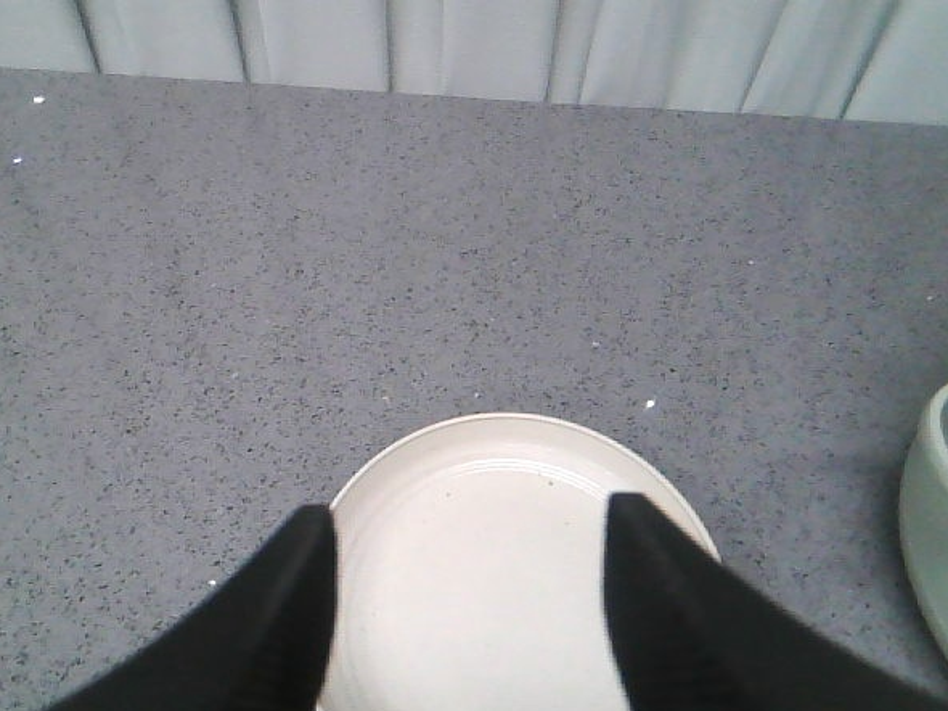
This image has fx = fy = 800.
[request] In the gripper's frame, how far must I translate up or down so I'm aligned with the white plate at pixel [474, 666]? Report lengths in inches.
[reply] 7 down
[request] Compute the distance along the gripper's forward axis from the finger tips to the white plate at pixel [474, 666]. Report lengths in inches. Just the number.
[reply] 7
